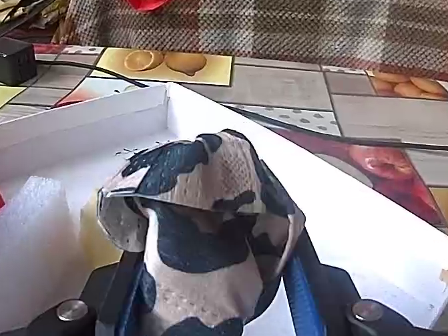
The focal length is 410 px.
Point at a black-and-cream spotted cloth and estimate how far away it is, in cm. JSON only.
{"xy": [213, 223], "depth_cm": 9.1}
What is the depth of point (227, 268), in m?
0.088
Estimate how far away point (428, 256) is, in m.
0.171
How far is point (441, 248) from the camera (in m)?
0.166
